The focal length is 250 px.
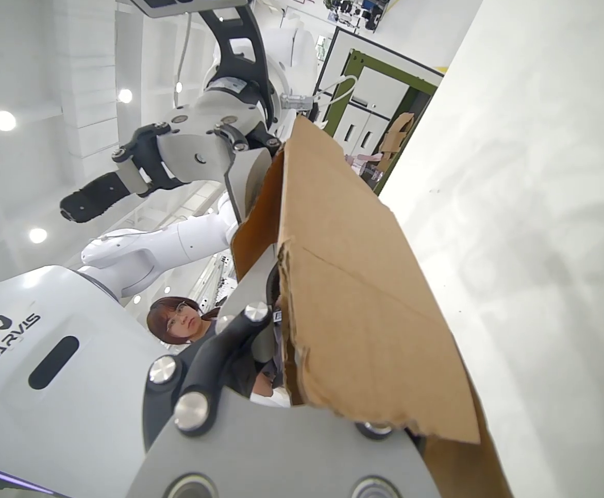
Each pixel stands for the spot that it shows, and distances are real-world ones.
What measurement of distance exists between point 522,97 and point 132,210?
19.377 feet

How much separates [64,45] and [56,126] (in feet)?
3.815

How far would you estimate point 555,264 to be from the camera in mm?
197

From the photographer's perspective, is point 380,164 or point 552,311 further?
point 380,164

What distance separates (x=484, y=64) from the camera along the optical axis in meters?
0.357

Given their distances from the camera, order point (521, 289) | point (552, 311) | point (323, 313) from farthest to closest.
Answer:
point (521, 289)
point (552, 311)
point (323, 313)

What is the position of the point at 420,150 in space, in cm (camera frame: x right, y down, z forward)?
(23.9, -20.1, 49.1)

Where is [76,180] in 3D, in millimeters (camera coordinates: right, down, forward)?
(-3812, -1151, 3809)

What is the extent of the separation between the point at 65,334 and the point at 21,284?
118 millimetres

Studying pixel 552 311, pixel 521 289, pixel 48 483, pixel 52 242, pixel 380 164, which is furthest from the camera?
pixel 52 242

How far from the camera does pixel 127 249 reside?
18.63 inches

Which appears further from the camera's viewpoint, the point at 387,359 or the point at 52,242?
the point at 52,242

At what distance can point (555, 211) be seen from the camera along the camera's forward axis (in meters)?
0.207

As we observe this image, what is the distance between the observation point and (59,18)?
2507mm

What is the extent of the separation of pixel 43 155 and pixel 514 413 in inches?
207.57

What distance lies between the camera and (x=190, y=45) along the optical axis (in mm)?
4473

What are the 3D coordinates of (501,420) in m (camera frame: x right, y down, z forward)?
(0.170, 0.147, 0.200)

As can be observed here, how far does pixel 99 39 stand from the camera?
3.017 m

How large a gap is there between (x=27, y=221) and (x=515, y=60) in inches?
208.94

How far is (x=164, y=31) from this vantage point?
12.412 ft

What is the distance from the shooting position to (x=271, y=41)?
22.6 centimetres

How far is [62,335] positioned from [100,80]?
4.879 meters

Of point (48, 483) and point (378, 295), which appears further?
point (48, 483)
